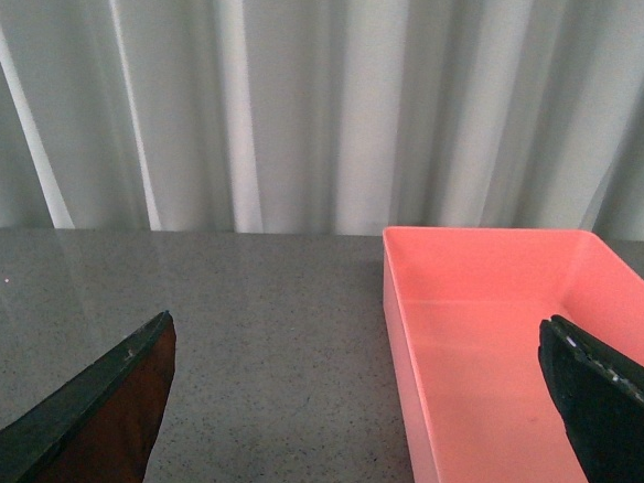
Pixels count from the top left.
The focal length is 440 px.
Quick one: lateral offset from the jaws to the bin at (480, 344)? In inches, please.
7.1 in to the right to line up with the bin at (480, 344).
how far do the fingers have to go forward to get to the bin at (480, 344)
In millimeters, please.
288 mm forward.
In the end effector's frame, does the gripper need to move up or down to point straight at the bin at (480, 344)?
For pointing at the bin at (480, 344), the required vertical shift in the gripper's frame is down.
